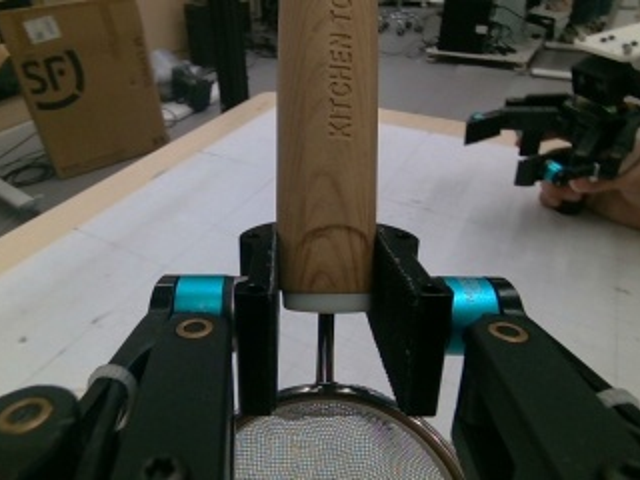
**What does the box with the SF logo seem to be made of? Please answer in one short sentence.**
It seems to be made of brown cardboard.

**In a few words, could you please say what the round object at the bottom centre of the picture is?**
A metal mesh strainer

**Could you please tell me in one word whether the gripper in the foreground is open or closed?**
Closed

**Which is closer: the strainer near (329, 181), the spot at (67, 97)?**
the strainer near (329, 181)

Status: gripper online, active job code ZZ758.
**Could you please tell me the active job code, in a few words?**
ZZ758

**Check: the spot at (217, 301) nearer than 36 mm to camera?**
no

